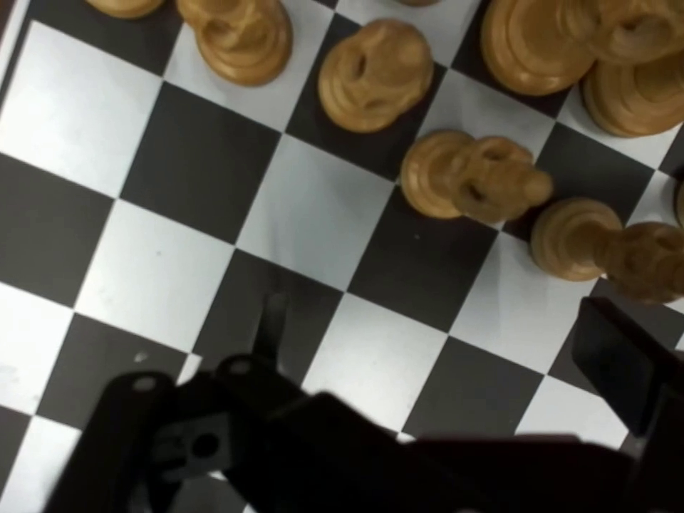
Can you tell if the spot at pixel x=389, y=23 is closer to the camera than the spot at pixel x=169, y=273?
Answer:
Yep.
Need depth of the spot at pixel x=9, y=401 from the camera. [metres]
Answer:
0.173 m.
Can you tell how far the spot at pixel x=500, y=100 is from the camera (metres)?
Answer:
0.168 m.
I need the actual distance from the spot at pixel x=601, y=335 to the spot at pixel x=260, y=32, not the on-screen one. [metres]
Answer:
0.119 m.
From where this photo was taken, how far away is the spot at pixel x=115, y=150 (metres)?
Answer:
0.161 m.
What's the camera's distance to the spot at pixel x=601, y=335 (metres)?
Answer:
0.146 m.
